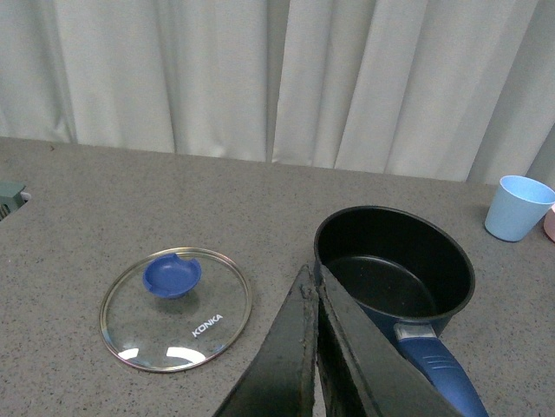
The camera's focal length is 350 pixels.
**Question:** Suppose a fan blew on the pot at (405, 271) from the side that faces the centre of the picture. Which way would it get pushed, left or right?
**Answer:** Right.

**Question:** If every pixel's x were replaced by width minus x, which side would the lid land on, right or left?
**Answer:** Right.

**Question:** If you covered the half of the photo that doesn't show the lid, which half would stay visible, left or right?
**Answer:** Left.

